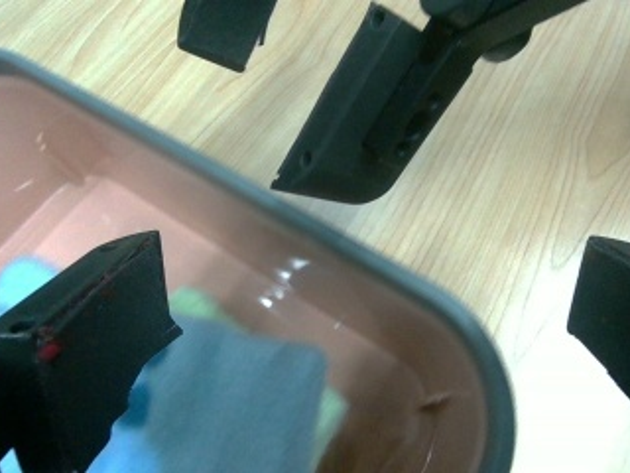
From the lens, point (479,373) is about 11 centimeters away.
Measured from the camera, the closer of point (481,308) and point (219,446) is point (219,446).
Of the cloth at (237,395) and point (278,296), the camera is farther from point (278,296).
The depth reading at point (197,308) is 18 centimeters.
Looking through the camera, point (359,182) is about 9 centimeters away.
